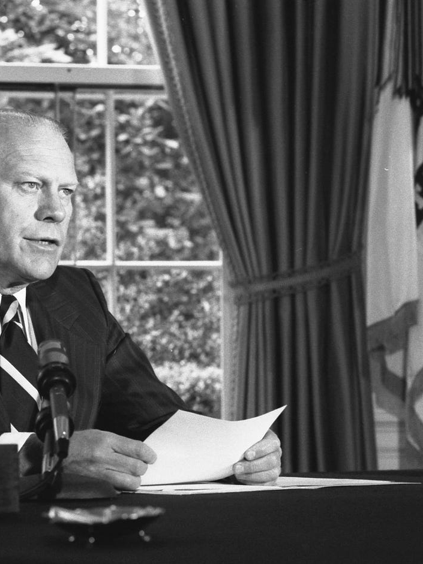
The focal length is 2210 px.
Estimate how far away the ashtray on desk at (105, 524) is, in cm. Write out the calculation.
Opposite edges: (44, 516), (163, 514)
Actual span across the view ≈ 9.7 cm
Span in the image = √((163 - 44)² + (516 - 514)²) = 119 px
Depth = focal length × actual span / span in the image = 2210 × 9.7 / 119 = 180.1 cm
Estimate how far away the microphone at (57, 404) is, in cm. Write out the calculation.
Opposite edges: (56, 340), (56, 455)
Actual span across the view ≈ 11.8 cm
Span in the image = 455 - 340 = 115 px
Depth = focal length × actual span / span in the image = 2210 × 11.8 / 115 = 226.8 cm
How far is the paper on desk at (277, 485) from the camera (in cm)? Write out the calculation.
Opposite edges: (145, 493), (404, 481)
Actual span across the view ≈ 28.9 cm
Span in the image = √((404 - 145)² + (493 - 481)²) = 259 px
Depth = focal length × actual span / span in the image = 2210 × 28.9 / 259 = 246.6 cm
